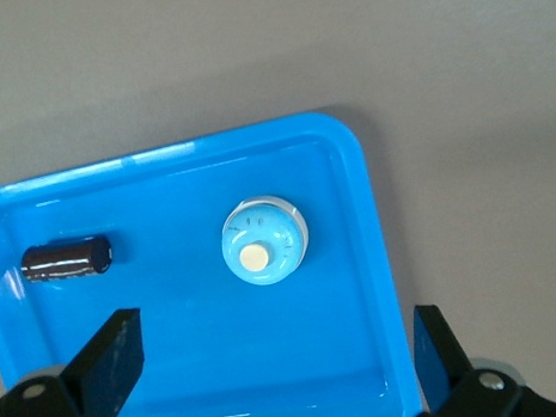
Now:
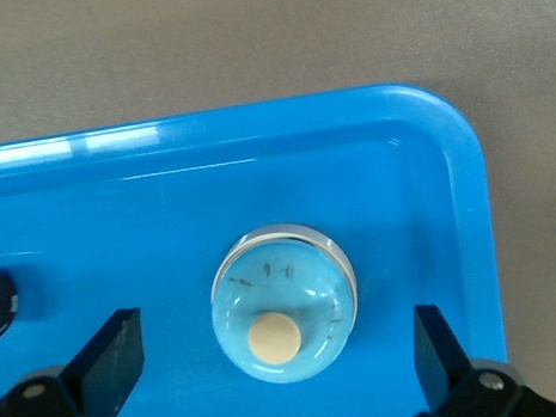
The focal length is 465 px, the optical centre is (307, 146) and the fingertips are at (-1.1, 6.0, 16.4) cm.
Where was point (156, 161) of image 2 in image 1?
[184, 164]
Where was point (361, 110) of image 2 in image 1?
[295, 129]
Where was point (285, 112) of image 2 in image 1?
[250, 135]
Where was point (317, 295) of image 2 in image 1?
[277, 233]
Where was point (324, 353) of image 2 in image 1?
[283, 264]
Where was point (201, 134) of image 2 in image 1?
[206, 149]
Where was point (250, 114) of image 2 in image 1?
[231, 137]
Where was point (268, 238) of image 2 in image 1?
[250, 204]
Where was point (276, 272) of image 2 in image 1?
[253, 222]
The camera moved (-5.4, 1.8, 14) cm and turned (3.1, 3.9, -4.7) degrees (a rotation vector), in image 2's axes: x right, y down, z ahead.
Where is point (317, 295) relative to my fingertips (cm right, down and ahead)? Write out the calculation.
Same point in image 1: (277, 233)
Lens distortion: small
With the camera's turn undone = (277, 233) rotated by (-3.1, -3.9, 4.7) degrees = (236, 256)
Parallax in x = 236 − 317 = -81 px
Pixels from centre = 236 − 307 = -71 px
Depth = (focal length × move right − pixels from centre × move ahead) ÷ parallax = (465 × (-5.4) − (-71) × 14) ÷ (-81) = (-2511 − (-994)) ÷ (-81) = -1517 ÷ (-81) = 18.7 cm
Right of the camera = (x − centre x) × depth ÷ focal length = (317 − 307) × 18.7 ÷ 465 = 0.4 cm
Down from the camera = (y − centre y) × depth ÷ focal length = (295 − 146) × 18.7 ÷ 465 = 6.0 cm
Offset = (right, down, depth) − fingertips = (0.4, 6.0, 18.7) − (-1.1, 6.0, 16.4) = (1.5, 0.0, 2.3) cm
Is that point where the fingertips would close? no
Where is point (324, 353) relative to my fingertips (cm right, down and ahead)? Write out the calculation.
Same point in image 1: (283, 264)
Lens distortion: small
With the camera's turn undone = (283, 264) rotated by (-3.1, -3.9, 4.7) degrees = (240, 288)
Parallax in x = 240 − 324 = -84 px
Pixels from centre = 240 − 307 = -67 px
Depth = (focal length × move right − pixels from centre × move ahead) ÷ parallax = (465 × (-5.4) − (-67) × 14) ÷ (-84) = (-2511 − (-938)) ÷ (-84) = -1573 ÷ (-84) = 18.7 cm
Right of the camera = (x − centre x) × depth ÷ focal length = (324 − 307) × 18.7 ÷ 465 = 0.7 cm
Down from the camera = (y − centre y) × depth ÷ focal length = (353 − 146) × 18.7 ÷ 465 = 8.3 cm
Offset = (right, down, depth) − fingertips = (0.7, 8.3, 18.7) − (-1.1, 6.0, 16.4) = (1.8, 2.3, 2.3) cm
Is that point where the fingertips would close? no
